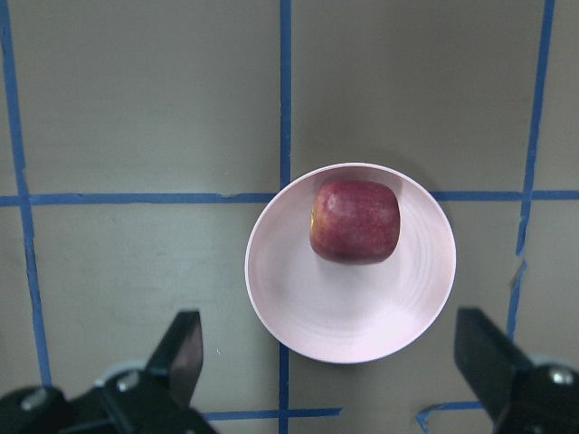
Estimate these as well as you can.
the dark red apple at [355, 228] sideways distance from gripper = Right 3.0cm.
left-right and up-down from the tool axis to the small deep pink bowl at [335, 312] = Right 2.1cm, then down 11.4cm.
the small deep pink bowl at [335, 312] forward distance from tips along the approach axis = 25.2cm.
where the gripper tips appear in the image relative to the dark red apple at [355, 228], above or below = Below.
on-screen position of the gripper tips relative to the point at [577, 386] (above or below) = Above.
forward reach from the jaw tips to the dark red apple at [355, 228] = 17.5cm.
